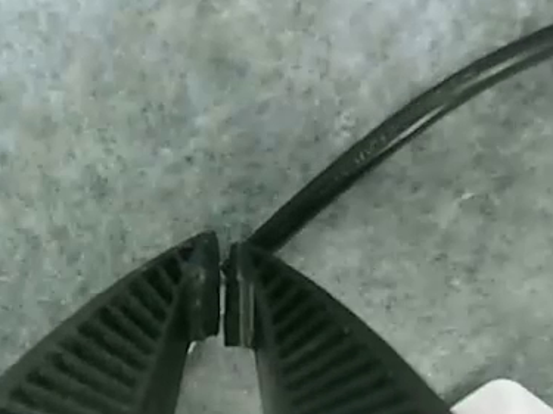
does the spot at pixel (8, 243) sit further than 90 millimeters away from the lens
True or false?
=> true
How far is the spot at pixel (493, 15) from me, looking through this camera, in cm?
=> Around 11.7 centimeters.
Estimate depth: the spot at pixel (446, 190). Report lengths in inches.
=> 5.2 inches from the camera.
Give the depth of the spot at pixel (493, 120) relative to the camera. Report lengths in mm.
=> The spot at pixel (493, 120) sits about 125 millimeters away.
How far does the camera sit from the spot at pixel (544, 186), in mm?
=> About 131 millimeters.
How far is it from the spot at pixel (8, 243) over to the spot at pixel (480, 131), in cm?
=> It comes to 9.6 centimeters.
